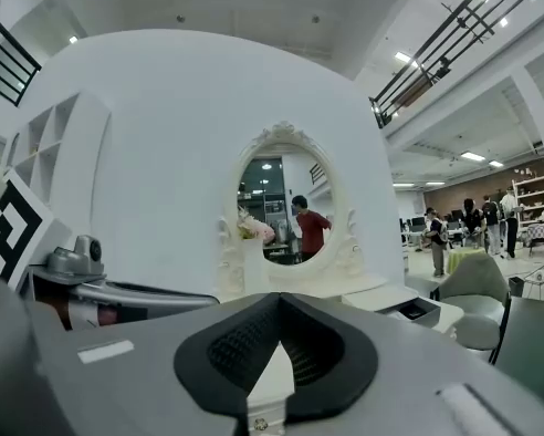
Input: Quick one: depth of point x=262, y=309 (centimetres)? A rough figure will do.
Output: About 9 centimetres.
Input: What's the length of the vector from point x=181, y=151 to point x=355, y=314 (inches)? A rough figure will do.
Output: roughly 35 inches
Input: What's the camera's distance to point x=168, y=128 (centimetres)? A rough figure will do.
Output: About 72 centimetres from the camera.
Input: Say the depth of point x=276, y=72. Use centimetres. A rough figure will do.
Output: About 80 centimetres.
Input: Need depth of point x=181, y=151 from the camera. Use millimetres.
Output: Estimated at 721 millimetres.
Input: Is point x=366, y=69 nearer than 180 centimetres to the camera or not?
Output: No
